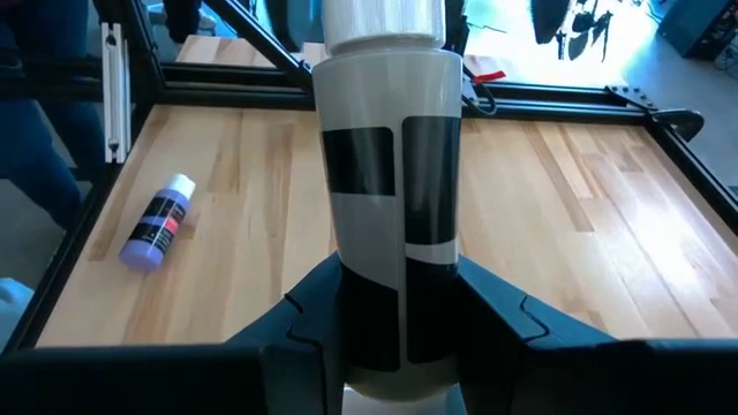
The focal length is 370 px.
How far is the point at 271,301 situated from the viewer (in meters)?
0.337

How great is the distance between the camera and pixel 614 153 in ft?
1.738

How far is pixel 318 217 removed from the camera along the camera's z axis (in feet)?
1.325

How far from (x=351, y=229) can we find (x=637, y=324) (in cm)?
40.2

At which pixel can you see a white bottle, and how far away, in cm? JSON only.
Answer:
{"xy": [386, 173], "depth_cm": 7.5}

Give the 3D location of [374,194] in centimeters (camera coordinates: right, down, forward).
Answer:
(0.1, -0.2, 7.6)

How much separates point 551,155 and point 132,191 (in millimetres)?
519

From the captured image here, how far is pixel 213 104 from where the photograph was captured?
1.645 ft

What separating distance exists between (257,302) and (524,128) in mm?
436

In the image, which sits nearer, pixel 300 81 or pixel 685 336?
pixel 685 336

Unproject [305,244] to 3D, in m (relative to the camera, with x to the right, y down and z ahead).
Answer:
(-0.063, 0.041, 0.379)

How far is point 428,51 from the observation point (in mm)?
71

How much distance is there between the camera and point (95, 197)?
38.5 cm

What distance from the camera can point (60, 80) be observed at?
1.589 ft

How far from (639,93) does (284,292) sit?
2.082 feet

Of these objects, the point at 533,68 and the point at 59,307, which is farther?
the point at 533,68

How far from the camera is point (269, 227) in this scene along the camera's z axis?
38.8cm

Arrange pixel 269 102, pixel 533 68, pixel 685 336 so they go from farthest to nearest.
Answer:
1. pixel 533 68
2. pixel 269 102
3. pixel 685 336
